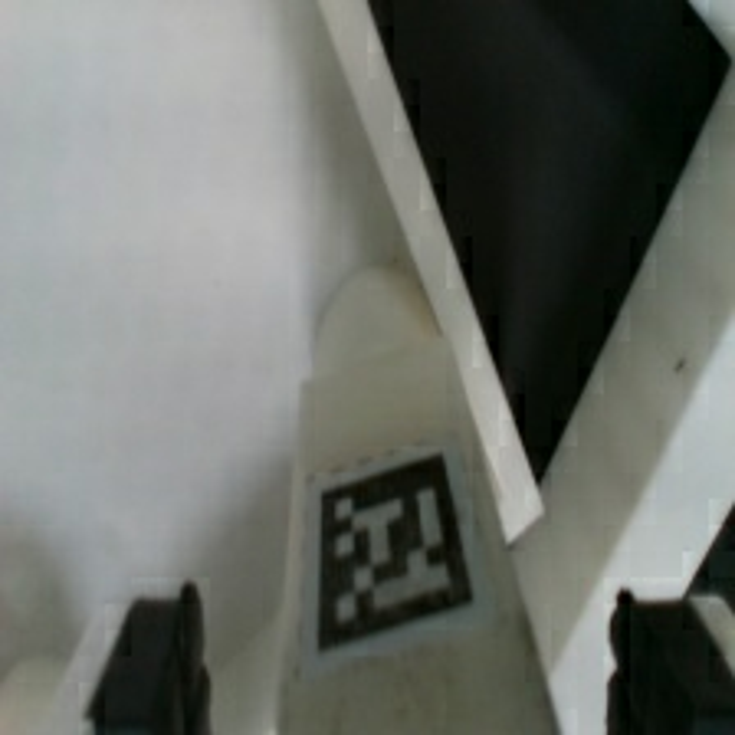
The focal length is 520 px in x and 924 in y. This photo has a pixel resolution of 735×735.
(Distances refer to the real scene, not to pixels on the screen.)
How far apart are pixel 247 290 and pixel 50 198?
1.78 inches

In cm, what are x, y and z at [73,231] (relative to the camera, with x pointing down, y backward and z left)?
(-1.7, -12.2, 7.0)

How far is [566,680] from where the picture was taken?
0.131m

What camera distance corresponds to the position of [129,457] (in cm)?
13.7

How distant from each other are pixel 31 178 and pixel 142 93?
0.029 m

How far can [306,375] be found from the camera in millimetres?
135

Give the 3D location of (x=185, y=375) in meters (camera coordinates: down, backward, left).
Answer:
(0.002, -0.133, 0.048)

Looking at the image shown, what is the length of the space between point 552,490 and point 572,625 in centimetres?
2.1

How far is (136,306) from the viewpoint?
0.418 ft

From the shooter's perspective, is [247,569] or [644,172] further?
[247,569]

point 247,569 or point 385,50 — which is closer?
point 385,50

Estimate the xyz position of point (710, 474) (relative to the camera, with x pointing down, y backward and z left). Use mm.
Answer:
(15, -120, -78)

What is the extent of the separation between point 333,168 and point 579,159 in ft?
0.193

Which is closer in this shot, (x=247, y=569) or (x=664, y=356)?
(x=664, y=356)

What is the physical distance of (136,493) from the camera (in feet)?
0.458

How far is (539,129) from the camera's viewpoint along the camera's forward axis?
12.2cm

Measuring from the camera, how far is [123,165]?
11.9 centimetres

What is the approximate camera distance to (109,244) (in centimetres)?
12.3

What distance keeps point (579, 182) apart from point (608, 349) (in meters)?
0.027

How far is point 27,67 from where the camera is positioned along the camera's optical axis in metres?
0.112

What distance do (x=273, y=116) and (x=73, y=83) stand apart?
43 millimetres
